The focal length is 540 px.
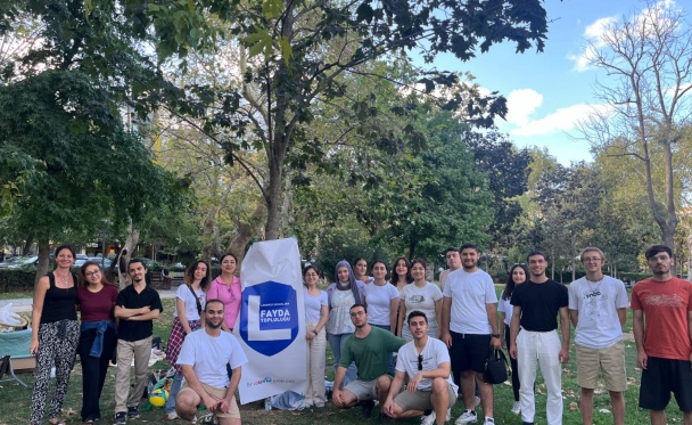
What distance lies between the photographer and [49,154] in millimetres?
8225

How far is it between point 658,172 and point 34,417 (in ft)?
109

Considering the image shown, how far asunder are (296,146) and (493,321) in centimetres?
438

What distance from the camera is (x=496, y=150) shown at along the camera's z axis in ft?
89.1

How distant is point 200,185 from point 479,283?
1148 cm

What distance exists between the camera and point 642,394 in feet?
14.8

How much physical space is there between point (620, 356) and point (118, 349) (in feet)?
15.6

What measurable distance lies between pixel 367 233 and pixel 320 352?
14.8m

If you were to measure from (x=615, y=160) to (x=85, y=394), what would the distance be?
3142cm

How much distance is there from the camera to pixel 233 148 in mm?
6931

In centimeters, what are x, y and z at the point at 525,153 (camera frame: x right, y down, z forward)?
(927, -306, 2797)

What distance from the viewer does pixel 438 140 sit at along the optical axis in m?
19.3

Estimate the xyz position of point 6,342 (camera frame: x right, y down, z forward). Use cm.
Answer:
(-446, 170, 711)

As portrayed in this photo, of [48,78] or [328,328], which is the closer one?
[328,328]

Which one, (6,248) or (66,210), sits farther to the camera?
(6,248)

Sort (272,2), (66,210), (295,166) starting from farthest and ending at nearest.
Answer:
1. (66,210)
2. (295,166)
3. (272,2)

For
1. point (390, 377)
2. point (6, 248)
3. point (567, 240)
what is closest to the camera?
point (390, 377)

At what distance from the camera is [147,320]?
18.3 ft

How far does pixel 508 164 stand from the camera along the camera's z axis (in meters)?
27.2

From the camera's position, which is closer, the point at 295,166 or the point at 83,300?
the point at 83,300

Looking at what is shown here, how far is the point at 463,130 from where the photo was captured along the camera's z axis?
76.8 feet

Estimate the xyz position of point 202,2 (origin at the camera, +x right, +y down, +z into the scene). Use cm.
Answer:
(-110, -160, 417)

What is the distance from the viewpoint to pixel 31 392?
6.73 metres
